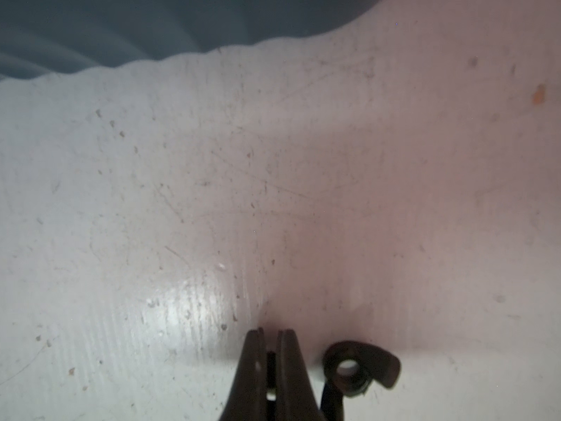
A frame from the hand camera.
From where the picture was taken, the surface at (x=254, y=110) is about 9 centimeters away.
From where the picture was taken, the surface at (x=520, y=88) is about 9 centimeters away.
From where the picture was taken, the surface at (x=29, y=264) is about 10 centimeters away.
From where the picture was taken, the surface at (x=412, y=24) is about 8 centimeters away.
